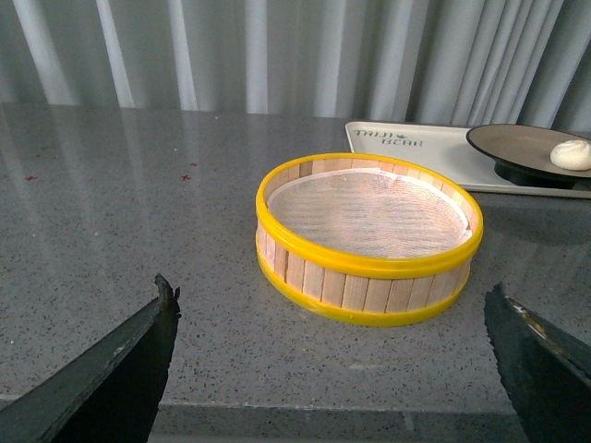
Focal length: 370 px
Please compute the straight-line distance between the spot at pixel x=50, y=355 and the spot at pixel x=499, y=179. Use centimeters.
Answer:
61.1 centimetres
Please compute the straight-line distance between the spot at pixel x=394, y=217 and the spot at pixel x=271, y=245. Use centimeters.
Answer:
15.8 centimetres
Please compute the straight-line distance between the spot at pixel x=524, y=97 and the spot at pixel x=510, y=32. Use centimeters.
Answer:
14.3 centimetres
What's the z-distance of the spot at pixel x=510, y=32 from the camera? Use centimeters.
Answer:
66.7 centimetres
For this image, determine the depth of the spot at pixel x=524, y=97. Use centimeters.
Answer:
74.7 centimetres
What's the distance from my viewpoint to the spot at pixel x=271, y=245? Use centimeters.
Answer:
32.0 centimetres
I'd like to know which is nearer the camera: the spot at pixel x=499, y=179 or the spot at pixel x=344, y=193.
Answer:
the spot at pixel x=344, y=193
